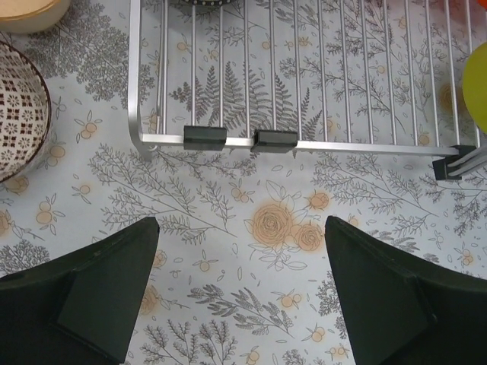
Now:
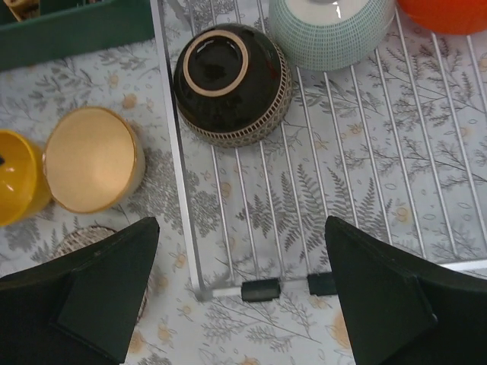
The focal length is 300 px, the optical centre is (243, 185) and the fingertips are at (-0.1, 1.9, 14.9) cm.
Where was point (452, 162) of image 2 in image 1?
[371, 91]
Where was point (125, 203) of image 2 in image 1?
[22, 47]
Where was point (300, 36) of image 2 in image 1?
out of view
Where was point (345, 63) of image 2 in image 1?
out of view
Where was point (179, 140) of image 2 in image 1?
out of view
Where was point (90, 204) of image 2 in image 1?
out of view
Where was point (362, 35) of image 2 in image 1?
out of view
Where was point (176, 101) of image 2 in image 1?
out of view
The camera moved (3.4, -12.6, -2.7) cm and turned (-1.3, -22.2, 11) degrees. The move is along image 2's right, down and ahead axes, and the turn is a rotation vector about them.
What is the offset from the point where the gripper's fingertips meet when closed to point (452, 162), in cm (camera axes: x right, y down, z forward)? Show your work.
In image 1: (371, 91)
Lens distortion: small
Without the rotation = (371, 91) rotated by (1.3, 22.2, -11) degrees = (516, 12)
Parallax in y = 12 - 162 = -150 px
Pixels from centre = 12 - 185 = -173 px
Depth = (focal length · move down - pixels from centre · move ahead) / parallax = (300 · (-12.6) - (-173) · (-2.7)) / (-150) = (-3780 - 467.1) / (-150) = -4247.1 / (-150) = 28.3 cm
Right of the camera ≈ 20.0 cm
Down from the camera ≈ -2.3 cm
Offset = (right, down, depth) - fingertips = (20.0, -2.3, 28.3) - (-0.1, 1.9, 14.9) = (20.1, -4.2, 13.4) cm
Between the fingers? no
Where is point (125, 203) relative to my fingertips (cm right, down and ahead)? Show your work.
In image 1: (22, 47)
Lens distortion: small
Without the rotation = (22, 47) rotated by (1.3, 22.2, -11) degrees = (148, 92)
Parallax in y = 92 - 203 = -111 px
Pixels from centre = 92 - 185 = -93 px
Depth = (focal length · move down - pixels from centre · move ahead) / parallax = (300 · (-12.6) - (-93) · (-2.7)) / (-111) = (-3780 - 251.1) / (-111) = -4031.1 / (-111) = 36.3 cm
Right of the camera = (x - centre x) · depth / focal length = (125 - 243) · 36.3 / 300 = -14.3 cm
Down from the camera = (y - centre y) · depth / focal length = (203 - 185) · 36.3 / 300 = 2.2 cm
Offset = (right, down, depth) - fingertips = (-14.3, 2.2, 36.3) - (-0.1, 1.9, 14.9) = (-14.2, 0.3, 21.4) cm
Between the fingers? no
